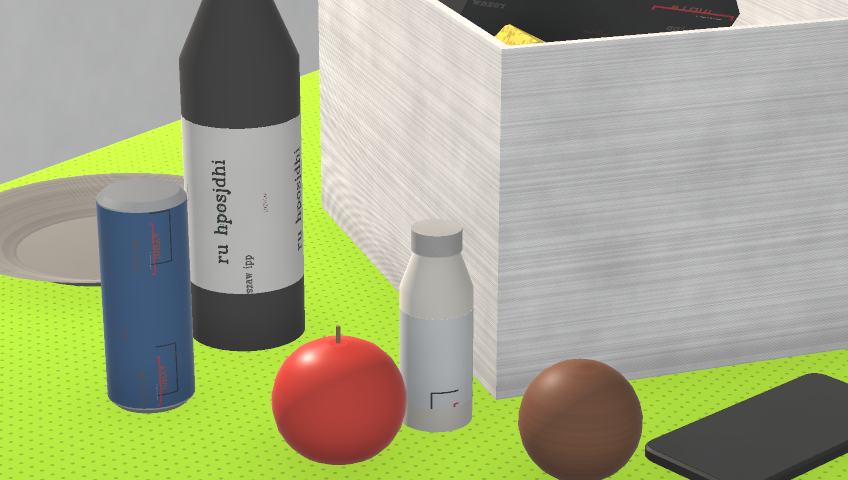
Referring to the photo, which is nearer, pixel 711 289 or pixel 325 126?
pixel 711 289

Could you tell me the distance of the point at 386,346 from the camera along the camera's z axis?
49.25 inches

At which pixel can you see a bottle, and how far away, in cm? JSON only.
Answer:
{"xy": [436, 329], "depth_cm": 110.9}

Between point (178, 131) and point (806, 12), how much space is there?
2.103ft

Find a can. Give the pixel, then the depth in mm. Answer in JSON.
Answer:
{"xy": [146, 294], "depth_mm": 1124}

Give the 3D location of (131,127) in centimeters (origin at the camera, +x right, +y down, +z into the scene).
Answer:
(-26.9, -10.4, 176.9)

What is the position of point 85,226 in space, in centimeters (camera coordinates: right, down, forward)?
(-25.6, -1.0, 145.5)

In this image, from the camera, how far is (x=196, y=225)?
1.226 meters

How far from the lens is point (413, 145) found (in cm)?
127.3

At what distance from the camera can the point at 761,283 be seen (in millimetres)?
1210

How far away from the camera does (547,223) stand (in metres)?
1.145

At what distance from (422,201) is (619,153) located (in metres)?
0.171

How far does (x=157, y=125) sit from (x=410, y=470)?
790 mm

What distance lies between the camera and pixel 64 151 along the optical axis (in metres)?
1.700

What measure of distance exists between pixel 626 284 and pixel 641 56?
0.471 ft

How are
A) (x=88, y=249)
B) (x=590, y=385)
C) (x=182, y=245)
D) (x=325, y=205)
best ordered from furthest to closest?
(x=325, y=205), (x=88, y=249), (x=182, y=245), (x=590, y=385)

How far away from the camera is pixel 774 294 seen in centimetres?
121.6

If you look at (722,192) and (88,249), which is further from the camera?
(88,249)

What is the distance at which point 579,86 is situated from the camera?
44.19 inches
